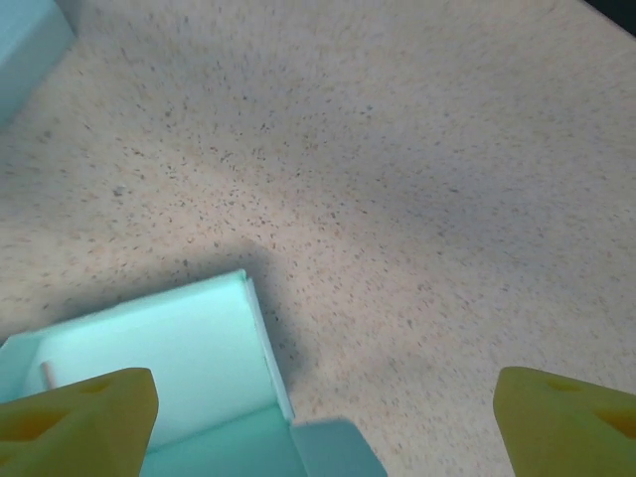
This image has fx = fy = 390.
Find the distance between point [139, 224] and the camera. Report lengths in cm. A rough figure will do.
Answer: 29
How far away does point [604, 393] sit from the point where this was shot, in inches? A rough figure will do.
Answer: 3
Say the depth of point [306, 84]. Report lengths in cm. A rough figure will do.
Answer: 34
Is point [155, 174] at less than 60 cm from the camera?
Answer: yes
